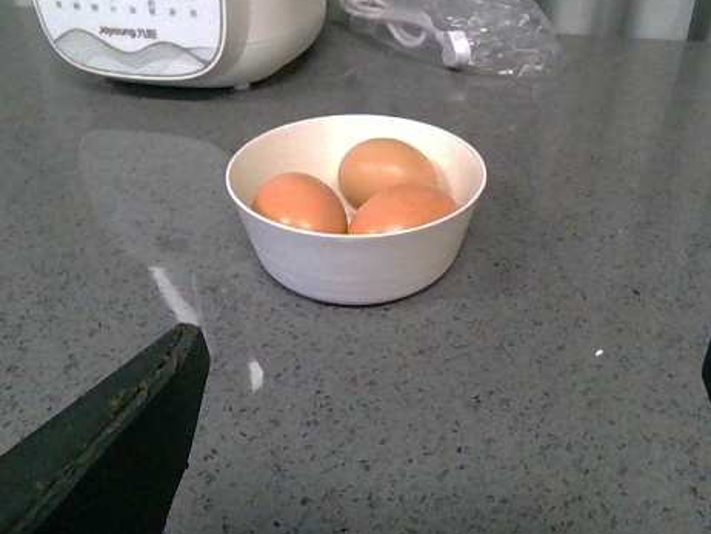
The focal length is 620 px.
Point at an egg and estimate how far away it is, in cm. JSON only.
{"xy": [296, 199], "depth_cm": 27.1}
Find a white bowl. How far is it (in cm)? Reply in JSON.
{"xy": [337, 268], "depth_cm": 25.1}
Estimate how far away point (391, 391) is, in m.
0.231
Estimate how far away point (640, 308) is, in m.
0.276
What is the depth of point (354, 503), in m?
0.191
